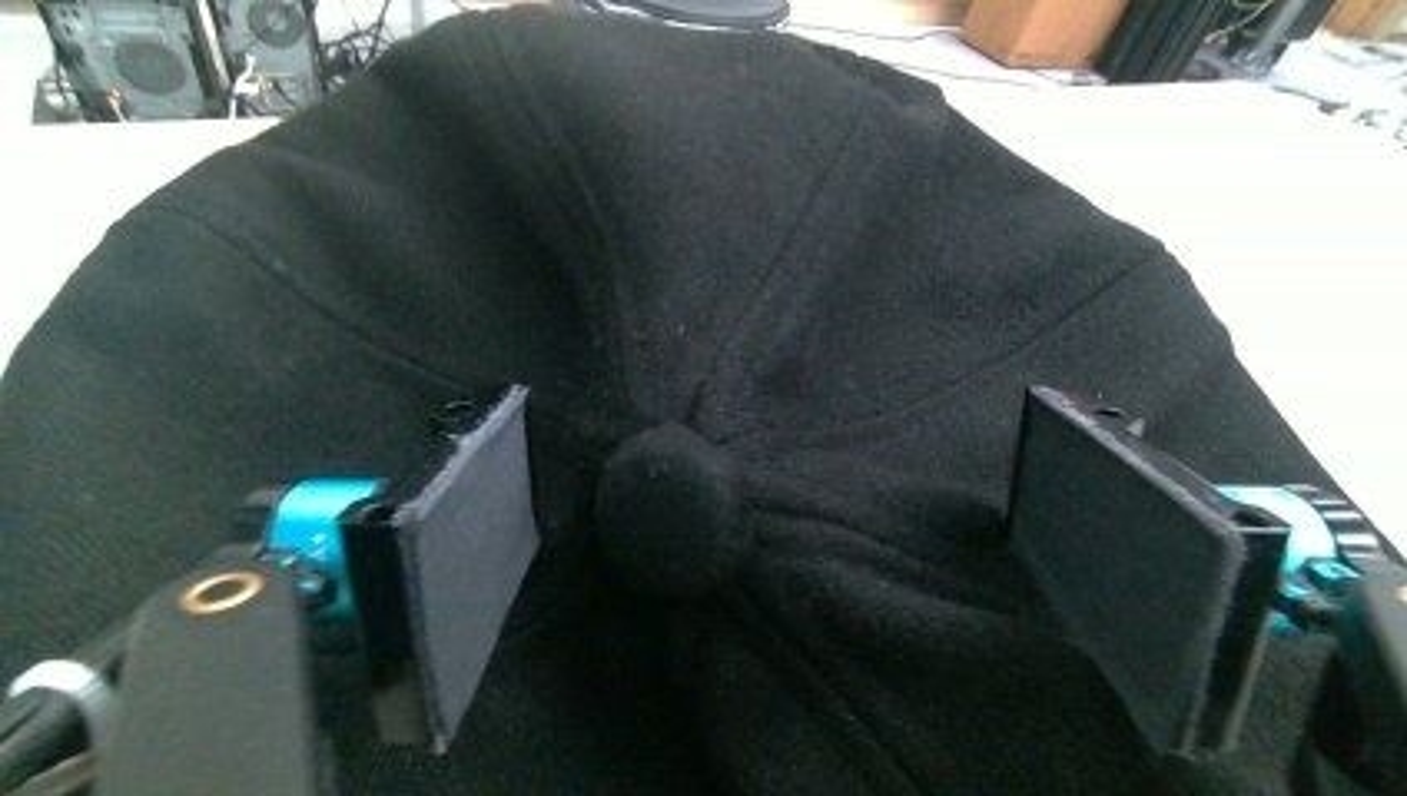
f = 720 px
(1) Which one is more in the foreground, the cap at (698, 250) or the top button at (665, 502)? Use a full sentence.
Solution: From the camera's viewpoint, the closer of the cap at (698, 250) and the top button at (665, 502) is the top button.
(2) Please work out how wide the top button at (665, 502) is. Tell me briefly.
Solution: Measured across, the top button at (665, 502) comes to 16 mm.
